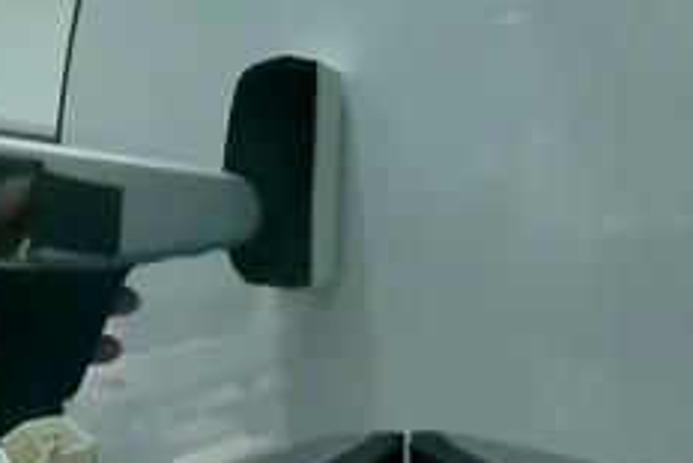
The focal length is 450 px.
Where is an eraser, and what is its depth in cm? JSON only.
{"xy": [285, 174], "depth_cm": 19.9}
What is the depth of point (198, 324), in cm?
27.9
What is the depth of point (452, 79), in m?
0.18
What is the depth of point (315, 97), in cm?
19.8
